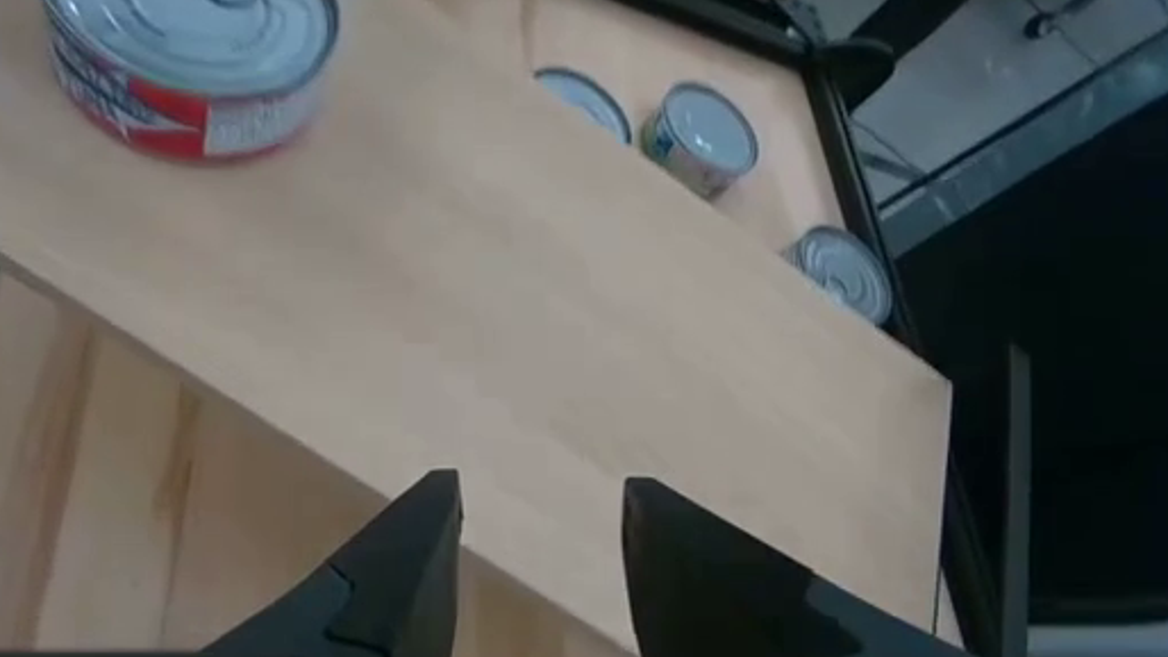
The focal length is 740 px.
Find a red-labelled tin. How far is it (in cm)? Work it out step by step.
Location: (189, 39)
Endpoints: (53, 61), (326, 61)
Size in pixels = 326 − 53 = 273 px
True size ≈ 7.7 cm
Depth = focal length × true size ÷ size in pixels = 740 × 7.7 ÷ 273 = 20.9 cm
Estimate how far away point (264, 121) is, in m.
0.23
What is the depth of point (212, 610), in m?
0.31
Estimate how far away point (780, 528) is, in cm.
26.1
